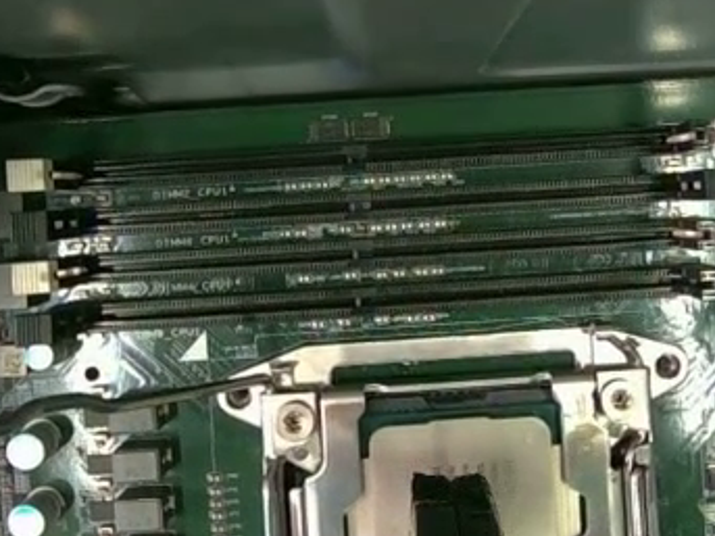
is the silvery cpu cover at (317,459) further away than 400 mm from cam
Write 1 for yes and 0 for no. 0
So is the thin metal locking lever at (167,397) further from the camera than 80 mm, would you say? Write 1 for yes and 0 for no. 1
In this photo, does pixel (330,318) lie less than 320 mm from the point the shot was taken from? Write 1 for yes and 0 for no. 1
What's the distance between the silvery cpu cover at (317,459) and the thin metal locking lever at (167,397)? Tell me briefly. Estimated: 34 mm.
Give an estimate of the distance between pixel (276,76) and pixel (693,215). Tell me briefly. About 93 mm.
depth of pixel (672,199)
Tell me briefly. It's roughly 174 mm from the lens.
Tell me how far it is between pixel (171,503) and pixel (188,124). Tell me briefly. ~83 mm
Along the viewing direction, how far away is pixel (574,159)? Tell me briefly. Somewhere near 176 mm.
